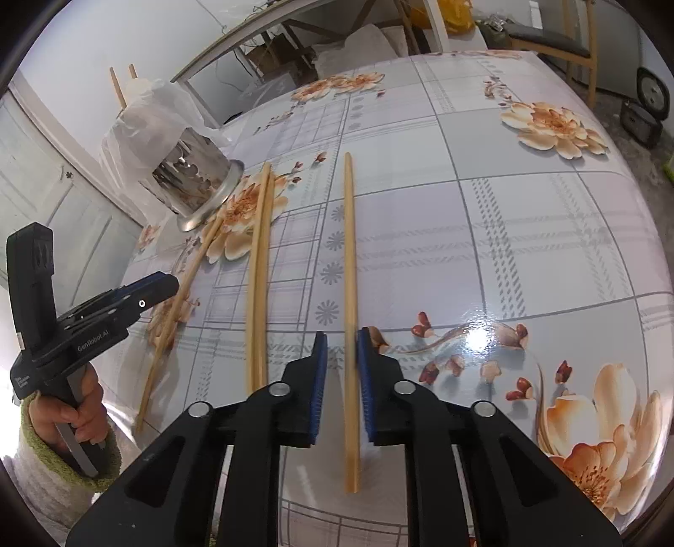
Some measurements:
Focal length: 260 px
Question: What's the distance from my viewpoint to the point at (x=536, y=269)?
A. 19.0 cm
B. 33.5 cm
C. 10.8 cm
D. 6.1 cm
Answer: C

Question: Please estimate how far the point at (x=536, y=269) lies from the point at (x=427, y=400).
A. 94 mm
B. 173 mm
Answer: A

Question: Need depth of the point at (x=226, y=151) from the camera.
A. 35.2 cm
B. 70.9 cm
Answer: A

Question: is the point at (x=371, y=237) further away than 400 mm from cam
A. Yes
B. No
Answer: B

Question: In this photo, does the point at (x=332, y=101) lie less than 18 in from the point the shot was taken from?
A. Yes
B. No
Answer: A

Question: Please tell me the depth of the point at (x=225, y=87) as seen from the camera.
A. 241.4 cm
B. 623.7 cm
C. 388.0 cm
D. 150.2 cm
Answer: D

